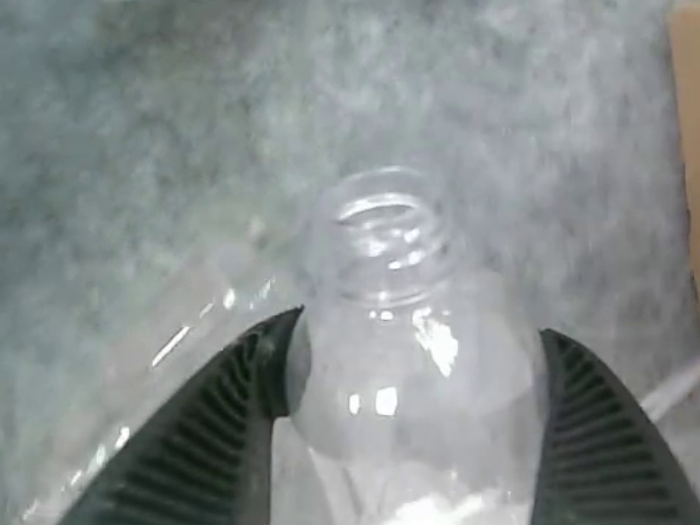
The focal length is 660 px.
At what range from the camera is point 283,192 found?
0.670 feet

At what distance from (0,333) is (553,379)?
17.6 centimetres

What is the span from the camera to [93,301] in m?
0.21

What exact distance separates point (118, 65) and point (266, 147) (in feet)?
0.15

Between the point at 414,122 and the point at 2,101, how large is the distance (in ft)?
0.38

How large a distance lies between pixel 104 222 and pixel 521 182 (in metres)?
0.13

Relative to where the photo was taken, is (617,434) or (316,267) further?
(316,267)

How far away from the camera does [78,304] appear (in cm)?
21.4

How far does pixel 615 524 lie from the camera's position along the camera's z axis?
8.4 cm

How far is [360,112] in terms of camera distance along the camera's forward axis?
19.7cm

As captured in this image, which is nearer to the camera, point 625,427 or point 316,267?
point 625,427

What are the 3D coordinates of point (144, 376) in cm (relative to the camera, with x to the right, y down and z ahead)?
(-6.6, 3.7, 22.3)

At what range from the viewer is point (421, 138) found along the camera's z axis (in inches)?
7.86

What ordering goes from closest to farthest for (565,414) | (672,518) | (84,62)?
(672,518), (565,414), (84,62)

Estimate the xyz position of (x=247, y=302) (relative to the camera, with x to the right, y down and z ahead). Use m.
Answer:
(-0.033, 0.013, 0.216)

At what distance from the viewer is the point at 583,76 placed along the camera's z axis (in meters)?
0.19

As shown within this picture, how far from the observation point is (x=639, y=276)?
0.22m

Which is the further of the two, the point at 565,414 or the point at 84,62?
the point at 84,62

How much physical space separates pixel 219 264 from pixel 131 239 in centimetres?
2.7

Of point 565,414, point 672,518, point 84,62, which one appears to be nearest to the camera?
point 672,518

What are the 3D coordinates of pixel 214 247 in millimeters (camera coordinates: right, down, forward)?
(-42, -5, 209)

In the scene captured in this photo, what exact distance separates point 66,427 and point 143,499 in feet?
0.51

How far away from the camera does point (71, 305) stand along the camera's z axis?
0.21 metres
